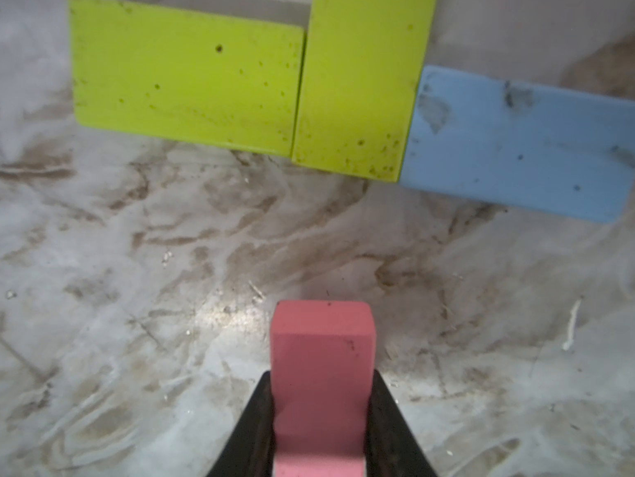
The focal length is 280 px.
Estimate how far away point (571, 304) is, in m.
0.095
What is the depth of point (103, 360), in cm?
10.9
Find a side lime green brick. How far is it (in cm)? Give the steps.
Location: (177, 74)
Opposite edges: (72, 59), (297, 92)
Size in the image = √((297 - 72)² + (92 - 59)²) = 227 px
Actual size ≈ 5.9 cm
Depth = focal length · actual size / size in the image = 280 · 5.9 / 227 = 7.3 cm
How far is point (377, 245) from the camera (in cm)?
9.3
